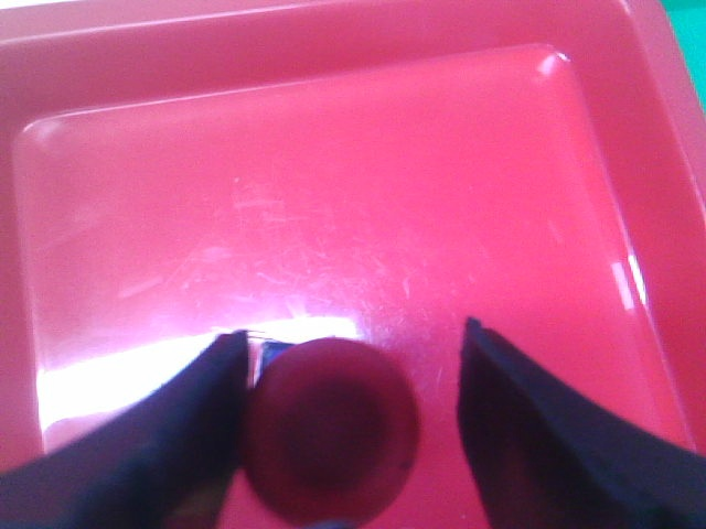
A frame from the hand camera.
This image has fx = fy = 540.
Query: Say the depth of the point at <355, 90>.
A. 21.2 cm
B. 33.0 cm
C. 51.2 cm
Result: A
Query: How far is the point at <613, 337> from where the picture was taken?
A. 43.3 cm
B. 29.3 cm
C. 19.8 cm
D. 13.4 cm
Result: C
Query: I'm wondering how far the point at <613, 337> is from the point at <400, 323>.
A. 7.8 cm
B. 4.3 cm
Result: A
